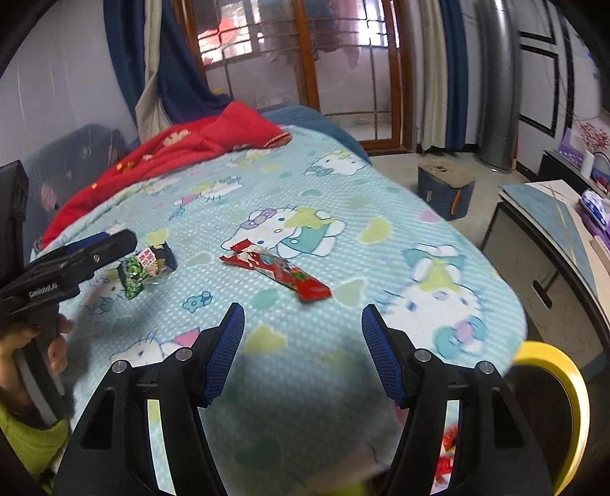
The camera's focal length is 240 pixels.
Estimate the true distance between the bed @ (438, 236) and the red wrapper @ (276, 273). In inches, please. ~6.5 in
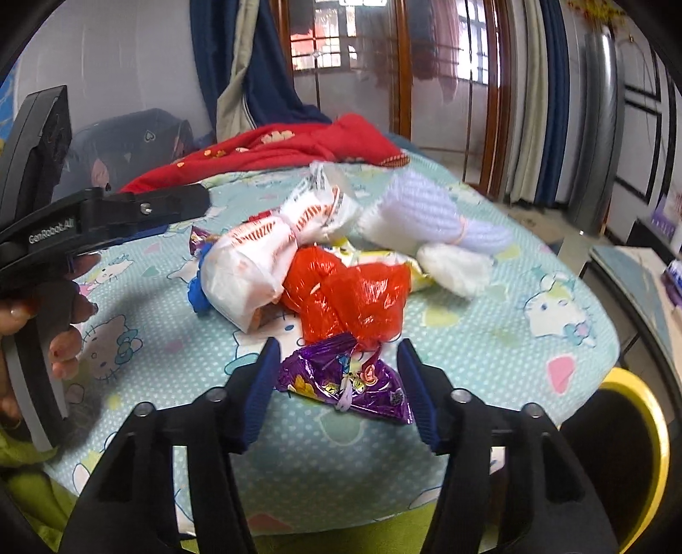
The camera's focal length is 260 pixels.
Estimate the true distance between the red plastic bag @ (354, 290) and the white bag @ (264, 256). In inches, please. ~2.3 in
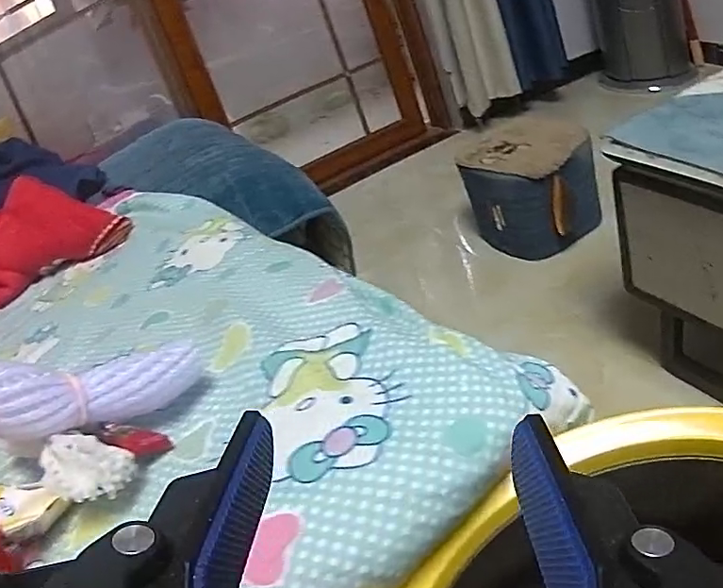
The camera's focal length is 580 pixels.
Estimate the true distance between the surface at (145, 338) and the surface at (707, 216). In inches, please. ~26.0 in
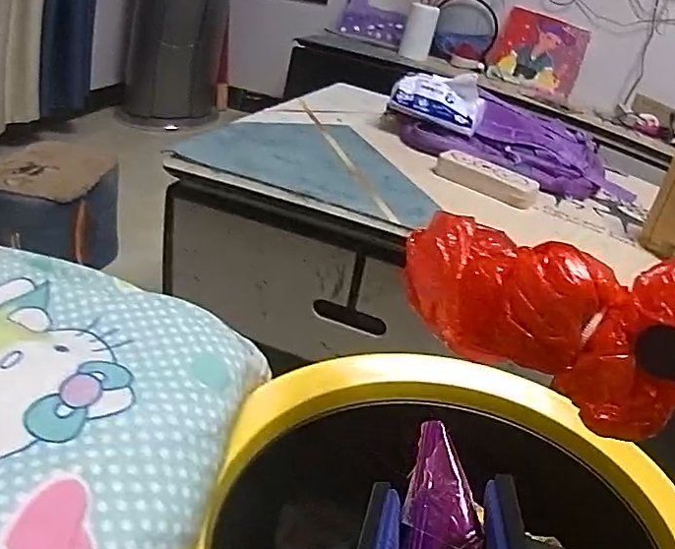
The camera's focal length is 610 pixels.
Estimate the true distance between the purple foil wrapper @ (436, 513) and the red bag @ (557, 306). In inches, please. ~4.9 in
